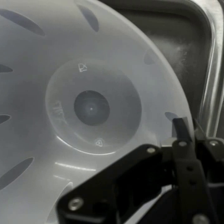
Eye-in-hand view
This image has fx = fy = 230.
The z-distance from the camera to point (223, 23) is 26.2 cm.
In the depth comparison of point (110, 137) and point (167, 57), the closer one is point (110, 137).
Of point (184, 142) and point (73, 115), the camera is closer to point (184, 142).
The real-world distance between point (73, 115) and the bowl at (92, 140) is approximately 3.4 cm.
The Euclidean distance from point (223, 23) to point (76, 117) measures 20.9 cm.
The distance separating point (7, 115) and point (167, 57) is roughly 29.3 cm.
From point (110, 137) to point (184, 142) it is 13.5 cm.
